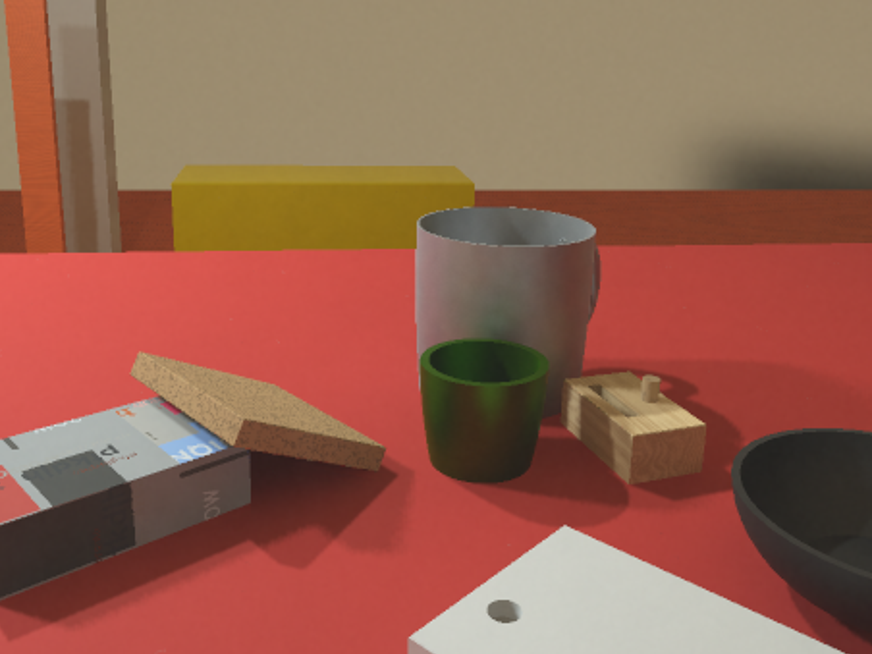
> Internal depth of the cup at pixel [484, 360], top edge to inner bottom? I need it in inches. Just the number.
1.7
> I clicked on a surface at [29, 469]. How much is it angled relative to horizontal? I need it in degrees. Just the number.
0
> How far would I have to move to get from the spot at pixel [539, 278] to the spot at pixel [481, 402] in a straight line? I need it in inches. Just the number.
3.1
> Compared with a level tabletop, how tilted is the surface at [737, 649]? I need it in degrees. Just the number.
0
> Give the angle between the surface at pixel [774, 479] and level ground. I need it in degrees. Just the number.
61
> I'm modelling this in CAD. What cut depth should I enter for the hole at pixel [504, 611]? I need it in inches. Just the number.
0.2
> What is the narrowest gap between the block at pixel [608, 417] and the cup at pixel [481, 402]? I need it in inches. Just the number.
1.0
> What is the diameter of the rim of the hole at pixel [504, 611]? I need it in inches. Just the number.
0.4
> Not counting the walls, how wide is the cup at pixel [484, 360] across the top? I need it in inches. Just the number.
1.9
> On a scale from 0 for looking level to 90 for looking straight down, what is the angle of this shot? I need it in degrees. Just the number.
19
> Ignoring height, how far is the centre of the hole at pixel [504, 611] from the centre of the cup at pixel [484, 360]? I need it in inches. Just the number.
5.2
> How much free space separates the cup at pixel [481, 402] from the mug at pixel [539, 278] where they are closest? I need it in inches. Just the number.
0.3
